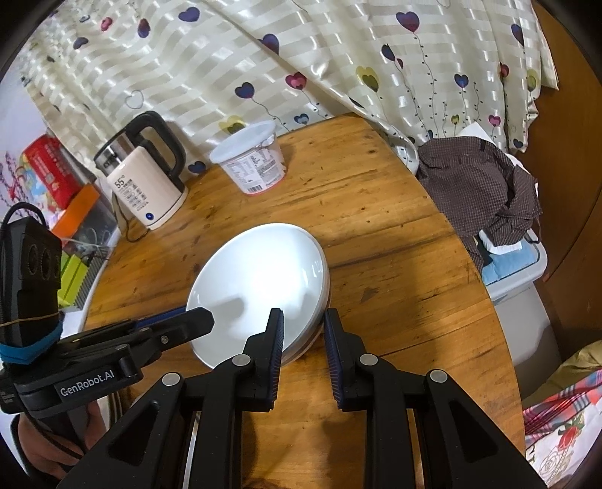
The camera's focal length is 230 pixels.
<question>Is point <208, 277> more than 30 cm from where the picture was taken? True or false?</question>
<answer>False.</answer>
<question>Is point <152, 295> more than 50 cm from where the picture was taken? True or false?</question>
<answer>False.</answer>
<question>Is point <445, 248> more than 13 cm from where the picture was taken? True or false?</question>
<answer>True.</answer>
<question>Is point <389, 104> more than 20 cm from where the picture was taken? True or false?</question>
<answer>True.</answer>
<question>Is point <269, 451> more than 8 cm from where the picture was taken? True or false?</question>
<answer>True.</answer>
